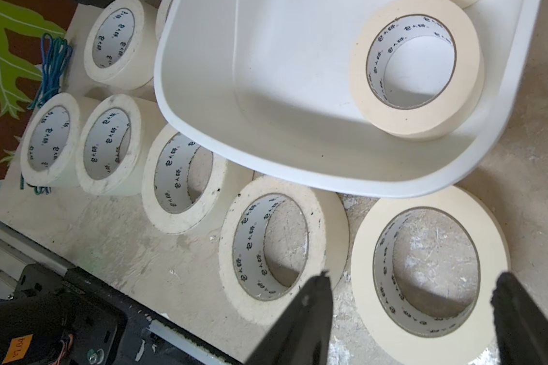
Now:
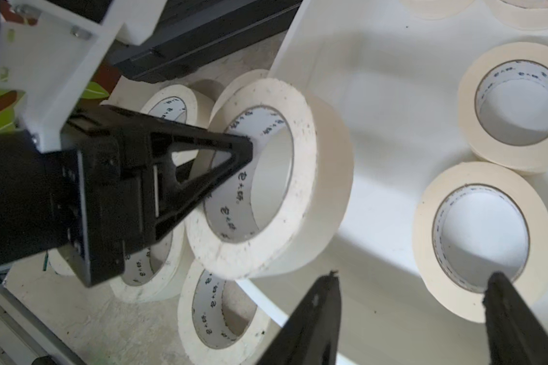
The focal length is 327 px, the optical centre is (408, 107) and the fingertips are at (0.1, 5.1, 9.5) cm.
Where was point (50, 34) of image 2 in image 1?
out of view
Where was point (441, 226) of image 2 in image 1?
[381, 70]
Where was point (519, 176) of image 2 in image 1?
out of view
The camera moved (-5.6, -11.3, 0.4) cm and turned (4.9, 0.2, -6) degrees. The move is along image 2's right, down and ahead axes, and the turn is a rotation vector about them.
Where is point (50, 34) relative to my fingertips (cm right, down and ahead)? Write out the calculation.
In image 1: out of view, so can't triangulate
Estimated depth ≈ 15.4 cm
Right of the camera ≈ -17.0 cm
Down from the camera ≈ -3.2 cm
Offset = (right, down, depth) − fingertips = (-17.0, -3.2, 15.4) − (0.1, 5.1, 9.5) = (-17.1, -8.3, 5.9) cm
Is that point where the fingertips would close? no
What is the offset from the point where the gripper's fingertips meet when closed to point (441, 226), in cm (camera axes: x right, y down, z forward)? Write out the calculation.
In image 1: (381, 70)
Lens distortion: small, but non-square pixels can throw off triangulation
Estimated depth ≈ 31.0 cm
Right of the camera ≈ 3.2 cm
Down from the camera ≈ 10.5 cm
Offset = (right, down, depth) − fingertips = (3.2, 10.5, 31.0) − (0.1, 5.1, 9.5) = (3.1, 5.4, 21.5) cm
Is that point where the fingertips would close? no
